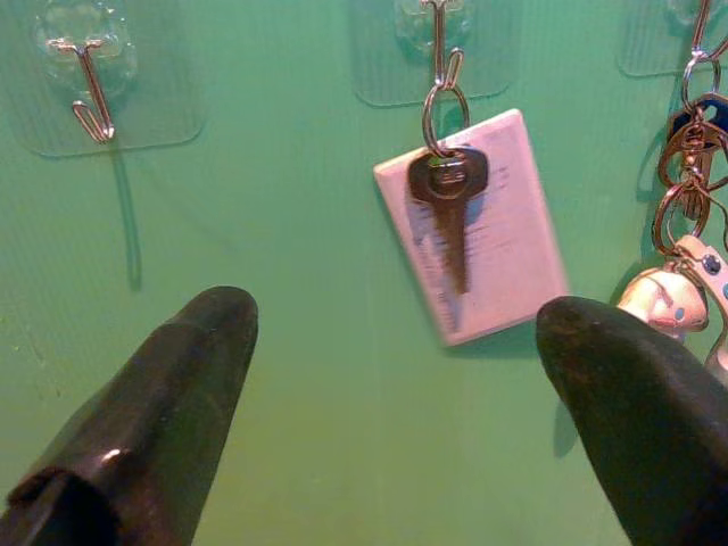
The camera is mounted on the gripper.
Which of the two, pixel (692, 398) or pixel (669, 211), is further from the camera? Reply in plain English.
When pixel (692, 398) and pixel (669, 211) are compared by camera distance, the farther is pixel (669, 211).
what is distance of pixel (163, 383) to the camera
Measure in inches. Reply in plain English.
Looking through the camera, pixel (163, 383) is about 2.5 inches away.
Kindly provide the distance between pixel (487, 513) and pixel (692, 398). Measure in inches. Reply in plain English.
The actual distance between pixel (487, 513) and pixel (692, 398) is close to 8.7 inches.
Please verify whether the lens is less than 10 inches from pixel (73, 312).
yes
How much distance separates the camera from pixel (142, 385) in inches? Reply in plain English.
In camera coordinates, pixel (142, 385) has a depth of 2.5 inches.
